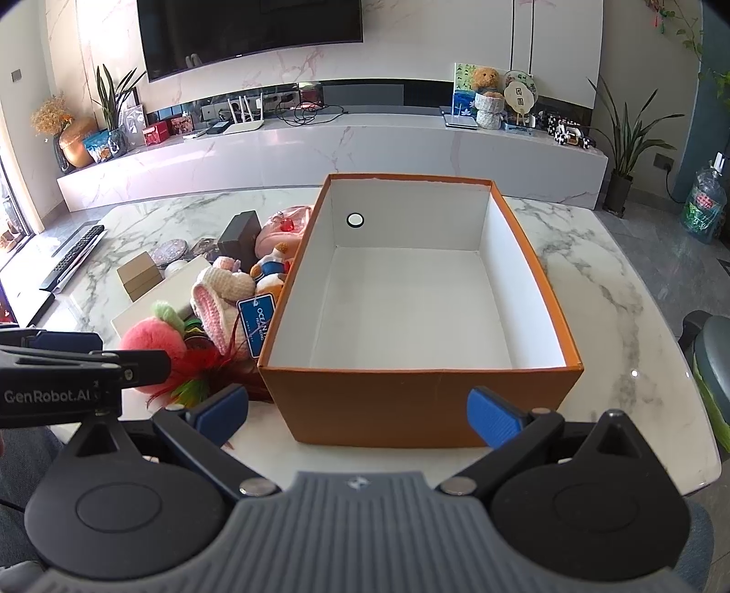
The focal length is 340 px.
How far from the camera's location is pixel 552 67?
1163 millimetres

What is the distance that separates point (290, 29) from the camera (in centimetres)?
116.1

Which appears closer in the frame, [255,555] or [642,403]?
[255,555]

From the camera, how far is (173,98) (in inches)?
59.92

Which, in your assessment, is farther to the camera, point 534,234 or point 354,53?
point 354,53

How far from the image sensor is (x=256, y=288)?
0.353 m

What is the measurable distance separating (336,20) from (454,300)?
1.462 m

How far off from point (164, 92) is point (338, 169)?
123.7cm

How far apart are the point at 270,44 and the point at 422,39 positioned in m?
0.714

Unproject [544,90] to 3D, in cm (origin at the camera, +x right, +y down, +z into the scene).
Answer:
(91.7, -107.5, 126.5)

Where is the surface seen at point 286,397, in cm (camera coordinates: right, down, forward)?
(-5.0, 6.2, 22.5)

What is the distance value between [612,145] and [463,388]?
1834 mm

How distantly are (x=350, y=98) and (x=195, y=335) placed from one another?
5.444 ft

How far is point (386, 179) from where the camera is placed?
41.1cm

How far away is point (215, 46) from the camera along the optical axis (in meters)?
1.224

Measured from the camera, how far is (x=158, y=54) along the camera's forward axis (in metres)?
1.222

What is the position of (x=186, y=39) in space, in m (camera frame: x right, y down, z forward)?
(-0.896, -1.376, 1.180)

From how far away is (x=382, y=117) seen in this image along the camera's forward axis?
1467mm

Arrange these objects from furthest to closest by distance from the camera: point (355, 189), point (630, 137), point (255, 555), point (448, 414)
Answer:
point (630, 137) → point (355, 189) → point (448, 414) → point (255, 555)

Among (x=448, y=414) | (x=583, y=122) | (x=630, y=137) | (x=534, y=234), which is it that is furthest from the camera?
(x=583, y=122)

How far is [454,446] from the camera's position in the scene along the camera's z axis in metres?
0.272

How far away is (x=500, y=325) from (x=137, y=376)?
1.170ft
